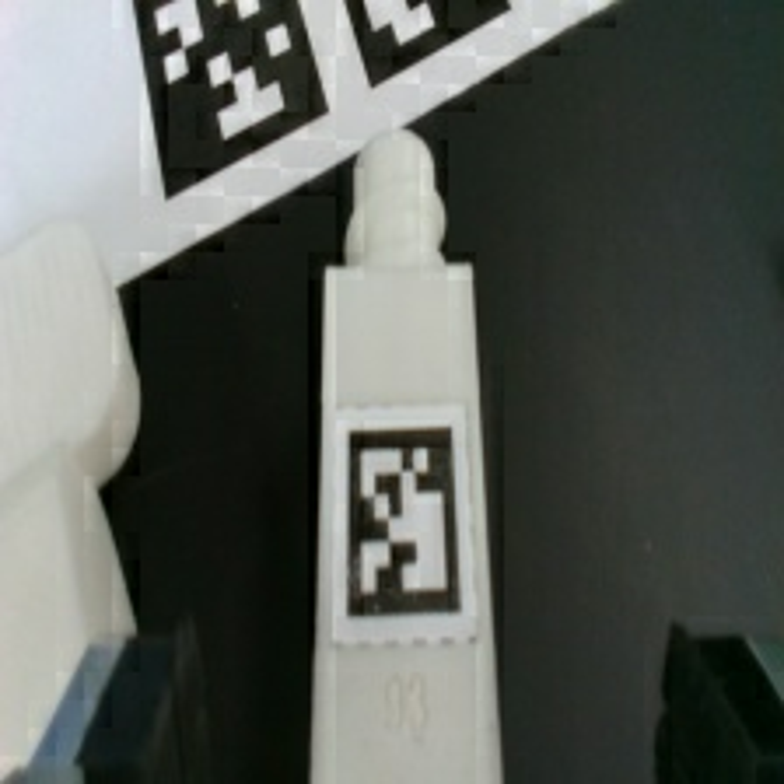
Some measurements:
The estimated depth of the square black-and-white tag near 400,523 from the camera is 3.9 in.
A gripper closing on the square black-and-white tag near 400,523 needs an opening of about 1.0 in.
